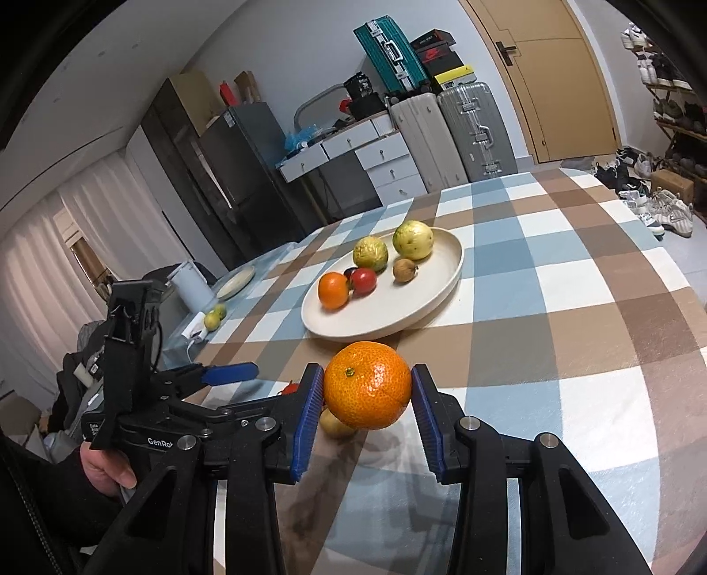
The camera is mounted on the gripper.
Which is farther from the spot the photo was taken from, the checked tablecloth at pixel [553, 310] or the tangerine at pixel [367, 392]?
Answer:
The checked tablecloth
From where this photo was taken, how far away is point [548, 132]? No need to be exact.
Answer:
Approximately 1435 millimetres
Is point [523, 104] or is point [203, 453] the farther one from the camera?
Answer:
Point [523, 104]
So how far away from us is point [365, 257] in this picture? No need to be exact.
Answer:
Approximately 329 millimetres
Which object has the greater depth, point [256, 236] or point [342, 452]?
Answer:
Point [256, 236]
